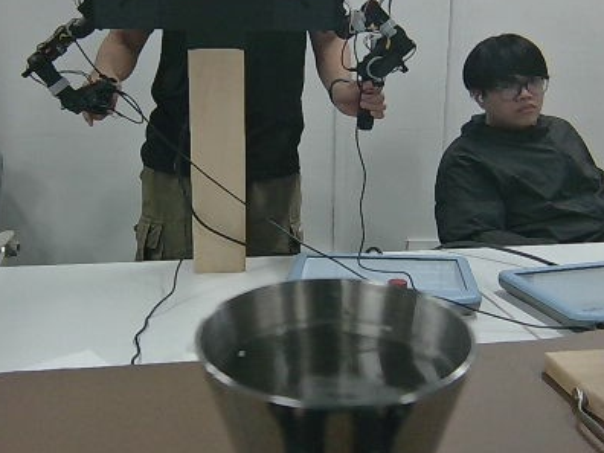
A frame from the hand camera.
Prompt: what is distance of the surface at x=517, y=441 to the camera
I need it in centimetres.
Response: Approximately 53.4 cm.

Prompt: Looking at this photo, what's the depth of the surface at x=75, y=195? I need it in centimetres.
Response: Approximately 249.4 cm.

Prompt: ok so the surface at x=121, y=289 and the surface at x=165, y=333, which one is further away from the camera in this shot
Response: The surface at x=121, y=289.

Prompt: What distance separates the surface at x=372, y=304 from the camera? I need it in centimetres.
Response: Approximately 25.4 cm.

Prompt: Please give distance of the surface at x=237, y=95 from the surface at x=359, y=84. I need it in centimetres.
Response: Approximately 29.5 cm.

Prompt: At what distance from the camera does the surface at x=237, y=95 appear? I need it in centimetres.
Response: Approximately 120.3 cm.

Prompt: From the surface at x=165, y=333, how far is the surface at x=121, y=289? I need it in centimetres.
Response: Approximately 21.7 cm.

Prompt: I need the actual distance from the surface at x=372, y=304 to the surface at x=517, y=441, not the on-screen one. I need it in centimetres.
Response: Approximately 33.6 cm.

